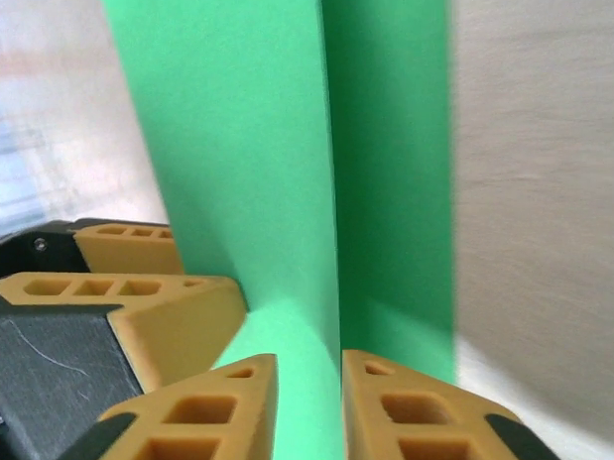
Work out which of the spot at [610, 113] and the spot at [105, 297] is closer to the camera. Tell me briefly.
The spot at [610, 113] is closer to the camera.
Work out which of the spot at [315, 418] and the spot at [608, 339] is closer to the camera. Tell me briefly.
The spot at [608, 339] is closer to the camera.
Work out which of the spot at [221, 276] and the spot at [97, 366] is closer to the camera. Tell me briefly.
The spot at [97, 366] is closer to the camera.
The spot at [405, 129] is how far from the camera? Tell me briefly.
Maybe 0.083 meters.
